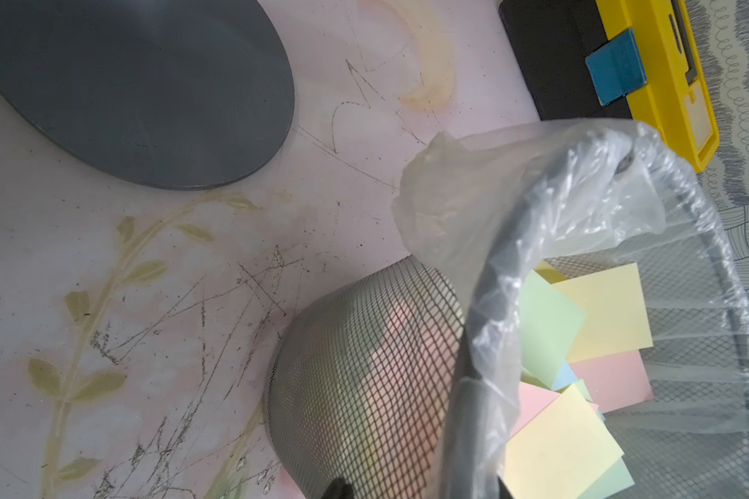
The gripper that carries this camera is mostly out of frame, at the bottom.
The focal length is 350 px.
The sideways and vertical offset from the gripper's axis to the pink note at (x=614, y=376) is 5.1 inches right and 2.3 inches down.
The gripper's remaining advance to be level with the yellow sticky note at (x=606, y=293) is 5.1 inches.
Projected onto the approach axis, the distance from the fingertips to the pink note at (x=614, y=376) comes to 4.8 inches.
